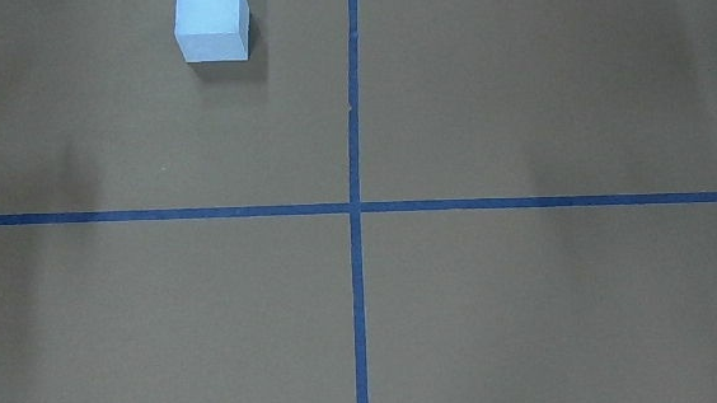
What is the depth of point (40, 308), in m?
0.79
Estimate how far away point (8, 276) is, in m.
0.79
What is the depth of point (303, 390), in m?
0.77
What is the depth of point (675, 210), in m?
0.85
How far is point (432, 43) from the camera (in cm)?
91.3
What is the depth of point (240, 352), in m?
0.77
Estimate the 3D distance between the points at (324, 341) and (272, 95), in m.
0.25
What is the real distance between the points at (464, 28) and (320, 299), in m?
0.32
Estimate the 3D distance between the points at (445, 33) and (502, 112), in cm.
10.5
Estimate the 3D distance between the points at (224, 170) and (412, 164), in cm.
18.1
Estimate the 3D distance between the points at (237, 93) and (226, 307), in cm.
21.2
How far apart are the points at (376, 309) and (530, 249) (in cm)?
15.4
